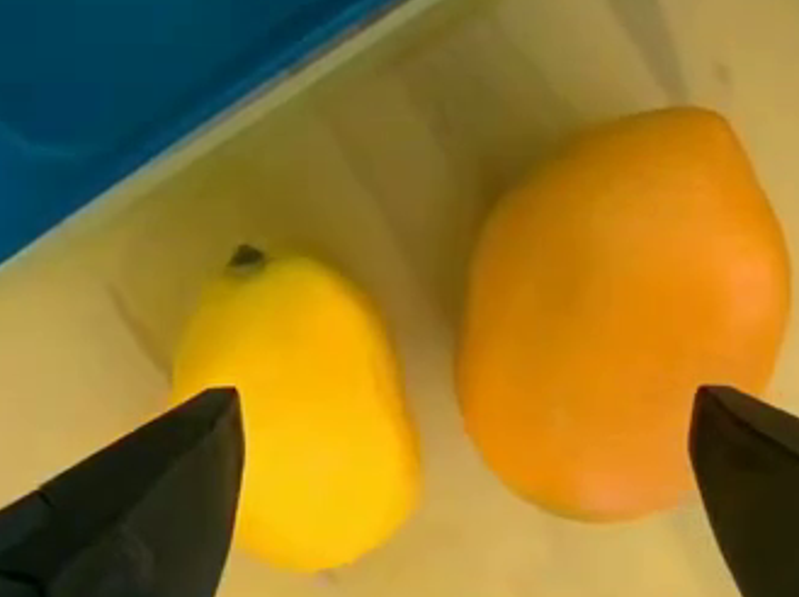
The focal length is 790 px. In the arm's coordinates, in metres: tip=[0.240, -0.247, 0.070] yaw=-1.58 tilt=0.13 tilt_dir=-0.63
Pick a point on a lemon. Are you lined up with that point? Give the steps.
Lemon: at (297, 408)
Where the gripper would land: (449, 364)
Error right in the picture ≈ -0.027 m
Error up in the picture ≈ -0.009 m
Picture right, in the arm's axes = (cos(yaw), sin(yaw)) = (cos(-1.58), sin(-1.58)) = (-0.009, -1.000)
Picture up, in the arm's axes = (-sin(yaw), cos(yaw)) = (1.000, -0.009)
Move = error right * picture right + error up * picture up = -0.027 * (-0.009, -1.000) + (-0.009) * (1.000, -0.009) = (-0.009, 0.027) m
Target = tip + move = (0.240, -0.247) + (-0.009, 0.027) = (0.231, -0.220) m
Distance to move = sqrt((-0.009)^2 + 0.027^2) = 0.028 m
Lined up (within 0.02 m)? 0.028 >= 0.02, so no
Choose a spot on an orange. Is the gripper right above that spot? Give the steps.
Orange: at (625, 311)
Where the gripper would land: (449, 364)
Error right in the picture ≈ 0.025 m
Error up in the picture ≈ 0.012 m
Picture right, in the arm's axes = (cos(yaw), sin(yaw)) = (cos(-1.58), sin(-1.58)) = (-0.009, -1.000)
Picture up, in the arm's axes = (-sin(yaw), cos(yaw)) = (1.000, -0.009)
Move = error right * picture right + error up * picture up = 0.025 * (-0.009, -1.000) + 0.012 * (1.000, -0.009) = (0.012, -0.025) m
Target = tip + move = (0.240, -0.247) + (0.012, -0.025) = (0.252, -0.272) m
Distance to move = sqrt(0.012^2 + (-0.025)^2) = 0.028 m
Lined up (within 0.02 m)? 0.028 >= 0.02, so no
